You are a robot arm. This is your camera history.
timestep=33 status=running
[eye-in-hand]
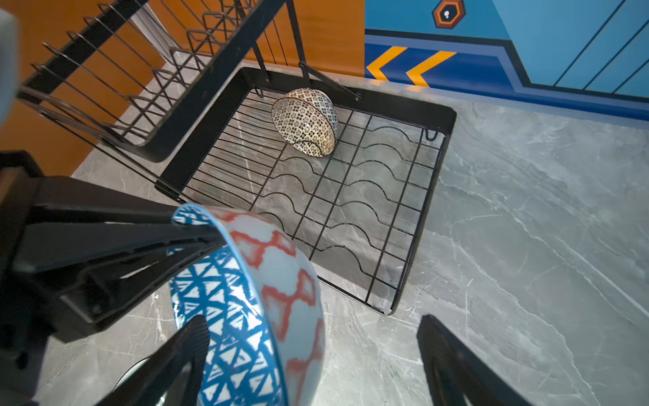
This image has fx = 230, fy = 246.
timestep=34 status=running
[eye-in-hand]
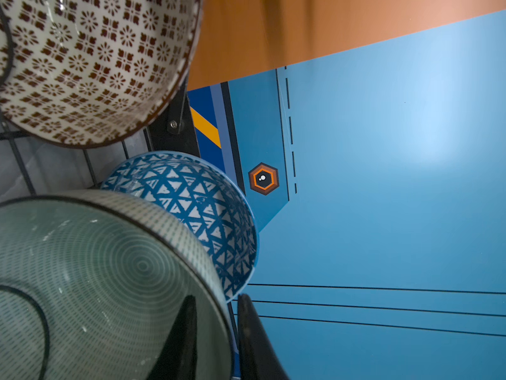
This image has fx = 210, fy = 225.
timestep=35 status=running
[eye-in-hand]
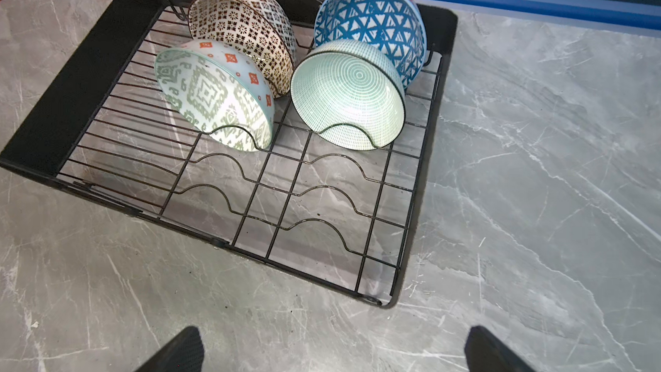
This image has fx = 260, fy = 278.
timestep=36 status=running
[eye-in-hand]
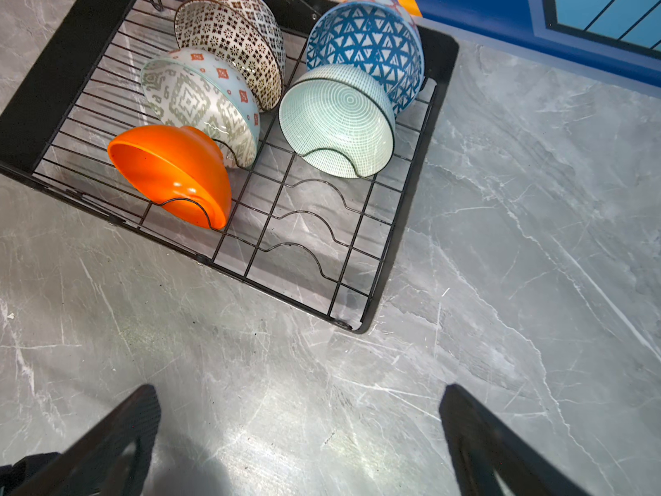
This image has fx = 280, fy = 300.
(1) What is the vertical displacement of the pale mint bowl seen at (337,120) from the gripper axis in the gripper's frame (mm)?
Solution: 62 mm up
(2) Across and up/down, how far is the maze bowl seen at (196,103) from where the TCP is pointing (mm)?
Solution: 114 mm to the left; 76 mm up
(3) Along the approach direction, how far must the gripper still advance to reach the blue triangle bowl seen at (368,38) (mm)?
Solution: 237 mm
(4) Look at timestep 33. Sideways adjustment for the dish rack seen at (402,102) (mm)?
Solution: 140 mm to the right
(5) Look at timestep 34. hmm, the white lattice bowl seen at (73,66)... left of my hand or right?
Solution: left
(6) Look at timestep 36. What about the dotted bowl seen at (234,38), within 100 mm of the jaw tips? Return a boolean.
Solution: false
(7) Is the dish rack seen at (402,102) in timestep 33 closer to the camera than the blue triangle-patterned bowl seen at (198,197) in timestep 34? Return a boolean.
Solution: false
